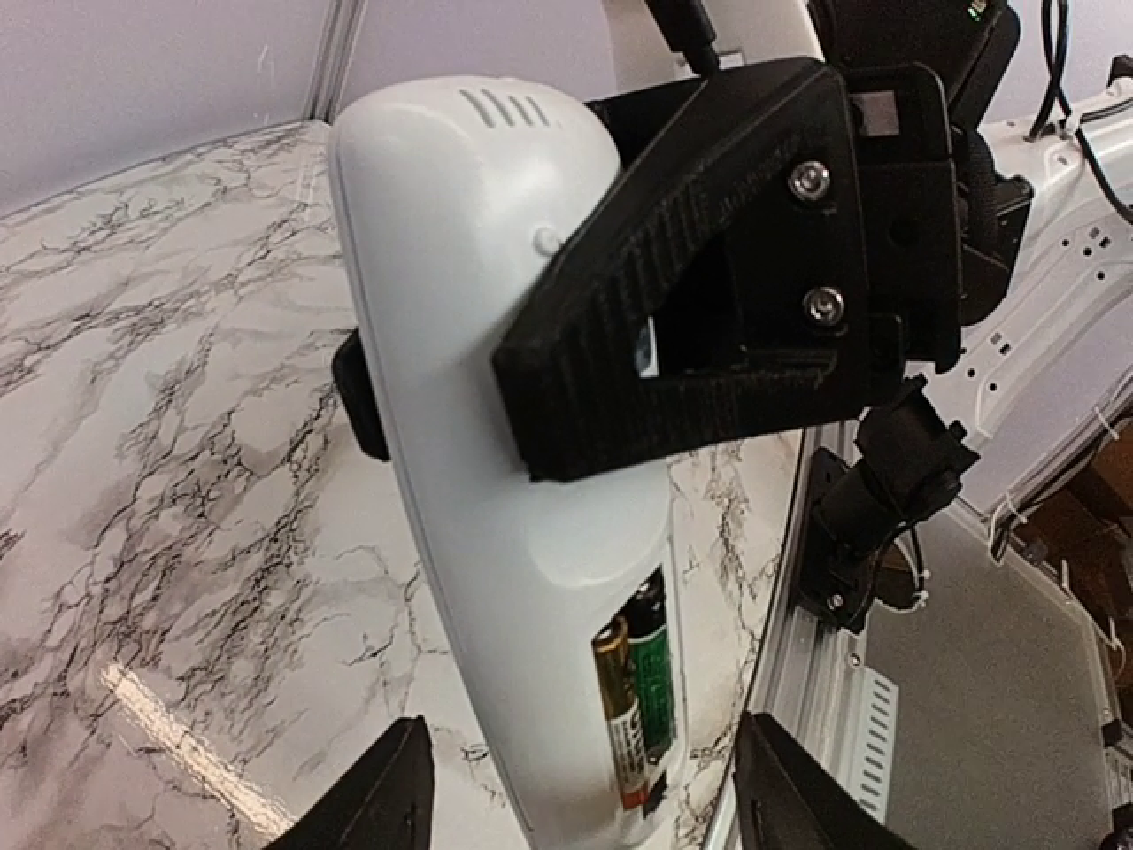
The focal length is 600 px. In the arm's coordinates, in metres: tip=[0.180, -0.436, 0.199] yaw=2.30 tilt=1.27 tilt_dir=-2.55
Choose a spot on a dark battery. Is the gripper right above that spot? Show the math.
Dark battery: pixel (650, 659)
Going straight down, the gripper lands at: (583, 748)
Gap right in the picture ~ 0.006 m
Gap up in the picture ~ 0.012 m
Picture right, in the arm's axes = (cos(yaw), sin(yaw)) = (cos(2.30), sin(2.30)) = (-0.666, 0.746)
Picture up, in the arm's axes = (-sin(yaw), cos(yaw)) = (-0.746, -0.666)
Move = gap right * picture right + gap up * picture up = 0.006 * (-0.666, 0.746) + 0.012 * (-0.746, -0.666) = (-0.013, -0.004) m
Target = tip + move = (0.180, -0.436) + (-0.013, -0.004) = (0.167, -0.440) m
Length of the move = sqrt((-0.013)**2 + (-0.004)**2) = 0.014 m
Lined up (within 0.02 m)? 0.014 < 0.02, so yes
